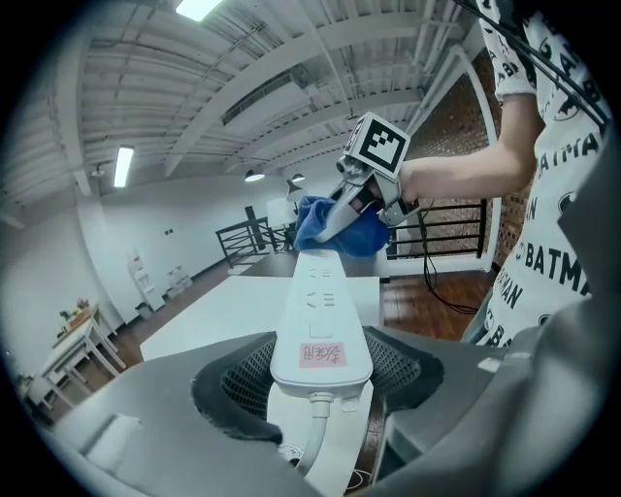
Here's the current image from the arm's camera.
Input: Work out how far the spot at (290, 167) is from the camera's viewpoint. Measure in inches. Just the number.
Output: 204.6
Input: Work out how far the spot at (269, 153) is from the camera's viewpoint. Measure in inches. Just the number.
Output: 167.0
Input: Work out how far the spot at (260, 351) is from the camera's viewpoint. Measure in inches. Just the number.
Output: 3.0
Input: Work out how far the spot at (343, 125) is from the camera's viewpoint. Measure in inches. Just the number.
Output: 132.4
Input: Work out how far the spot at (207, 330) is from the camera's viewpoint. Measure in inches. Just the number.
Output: 15.8
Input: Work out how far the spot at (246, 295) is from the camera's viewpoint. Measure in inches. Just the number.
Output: 22.6
